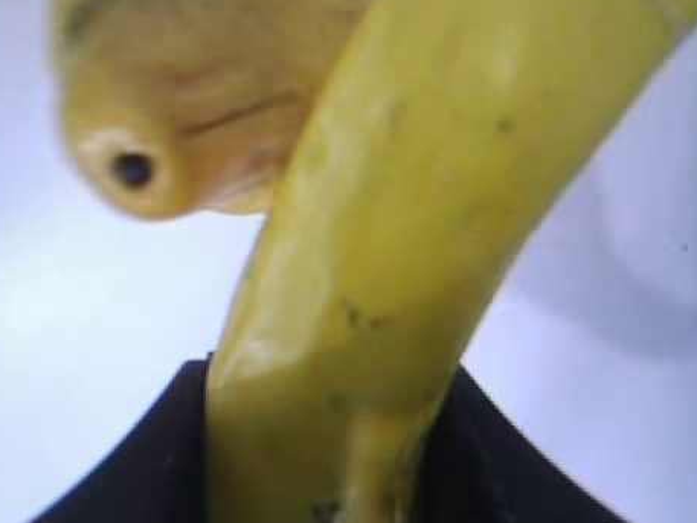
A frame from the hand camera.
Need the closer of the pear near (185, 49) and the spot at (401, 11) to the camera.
The spot at (401, 11)
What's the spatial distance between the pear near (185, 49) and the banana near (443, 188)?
7.3 cm
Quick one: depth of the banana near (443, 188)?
8.2 cm
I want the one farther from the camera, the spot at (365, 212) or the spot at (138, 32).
The spot at (138, 32)
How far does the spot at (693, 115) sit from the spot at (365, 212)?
13.0 cm
